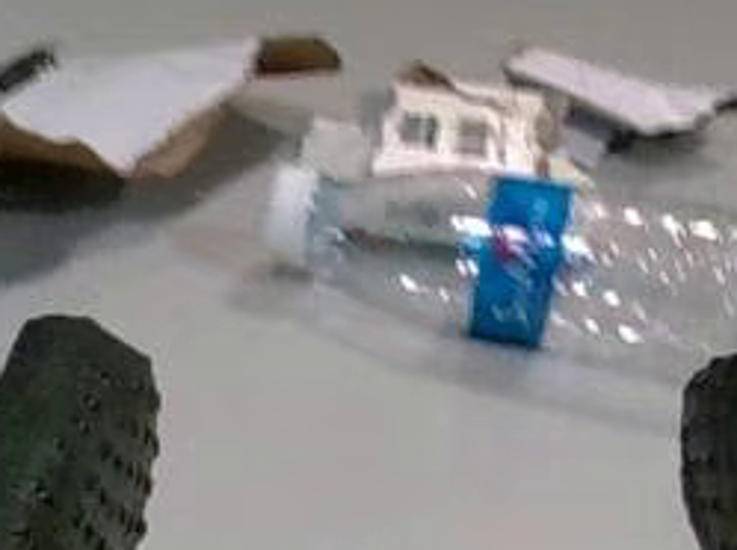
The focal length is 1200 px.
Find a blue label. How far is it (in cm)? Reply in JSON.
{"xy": [531, 249], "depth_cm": 34.1}
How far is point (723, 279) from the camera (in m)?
0.343
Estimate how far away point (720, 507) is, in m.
0.098
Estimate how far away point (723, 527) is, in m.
0.097
